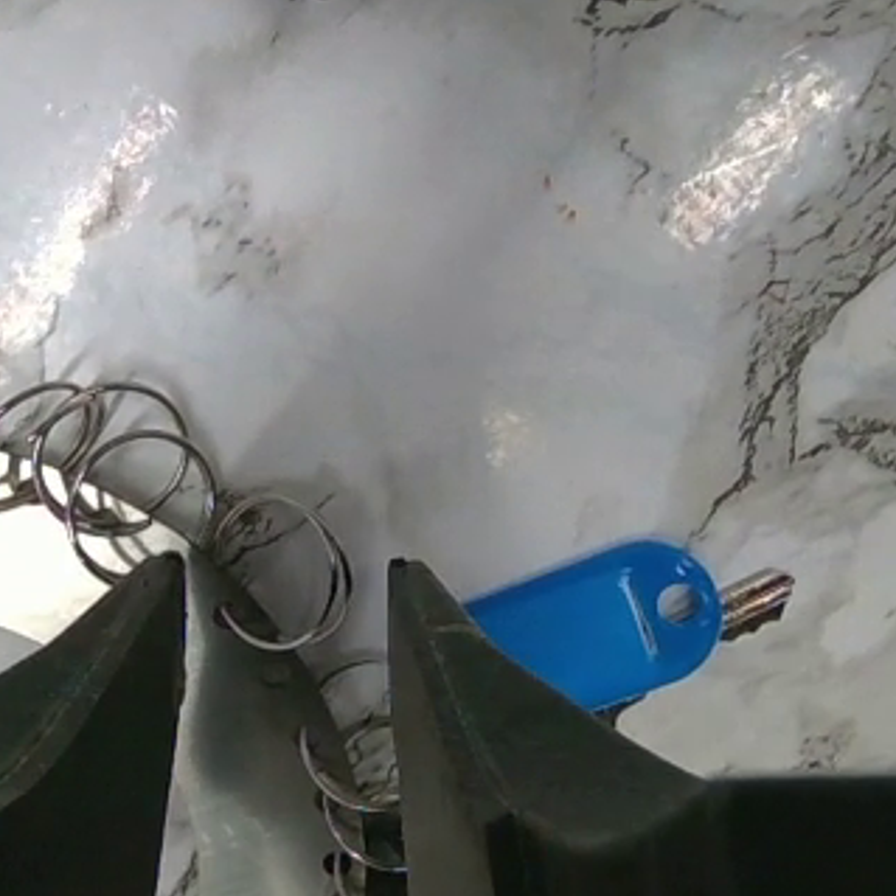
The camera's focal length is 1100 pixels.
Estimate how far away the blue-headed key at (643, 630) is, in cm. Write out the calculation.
Real size ≈ 2.3 cm
Endpoints: (612, 545), (663, 685)
Size in the image = √((663 − 612)² + (685 − 545)²) = 149 px
Depth = focal length × real size ÷ size in the image = 1100 × 2.3 ÷ 149 = 17.0 cm
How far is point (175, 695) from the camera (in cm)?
13.8
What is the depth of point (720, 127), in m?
0.149
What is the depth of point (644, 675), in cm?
16.6
